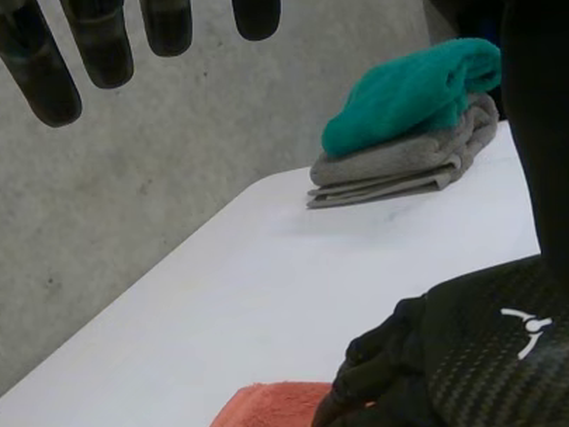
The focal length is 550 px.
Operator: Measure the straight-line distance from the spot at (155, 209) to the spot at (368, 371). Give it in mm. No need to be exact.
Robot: Approx. 643 mm.
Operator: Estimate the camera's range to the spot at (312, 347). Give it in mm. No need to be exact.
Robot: Approx. 454 mm.
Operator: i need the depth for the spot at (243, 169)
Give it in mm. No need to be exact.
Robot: Approx. 1015 mm.
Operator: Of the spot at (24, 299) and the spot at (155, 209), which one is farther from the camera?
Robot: The spot at (155, 209).
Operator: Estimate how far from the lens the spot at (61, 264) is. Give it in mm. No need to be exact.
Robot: Approx. 726 mm.
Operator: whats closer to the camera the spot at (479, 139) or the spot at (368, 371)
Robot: The spot at (368, 371).
